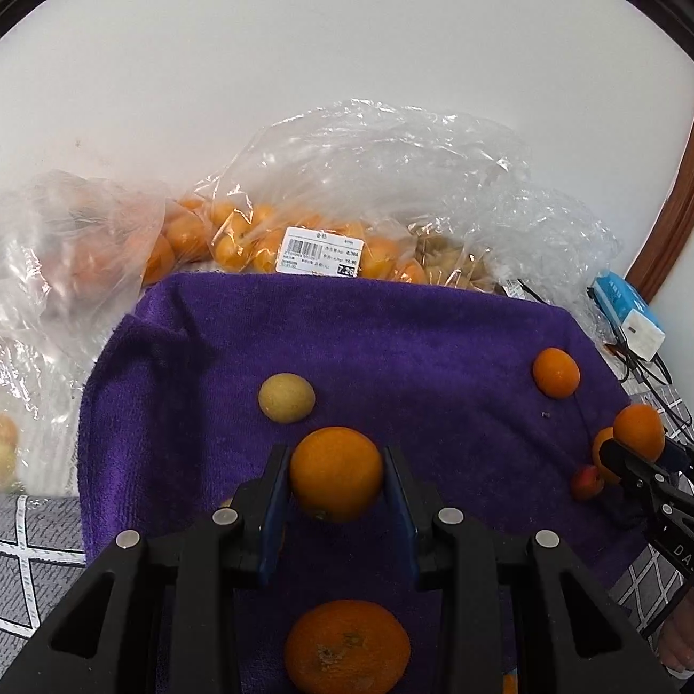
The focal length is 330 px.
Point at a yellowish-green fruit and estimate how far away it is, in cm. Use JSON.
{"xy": [285, 398], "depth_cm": 14.2}
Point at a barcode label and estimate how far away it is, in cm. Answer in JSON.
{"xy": [322, 258], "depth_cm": 22.0}
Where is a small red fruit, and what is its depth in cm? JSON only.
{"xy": [585, 482], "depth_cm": 14.9}
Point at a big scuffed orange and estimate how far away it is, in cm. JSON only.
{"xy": [347, 646], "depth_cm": 7.1}
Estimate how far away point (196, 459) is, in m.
0.128
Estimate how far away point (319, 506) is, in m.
0.100
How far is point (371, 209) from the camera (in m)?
0.253
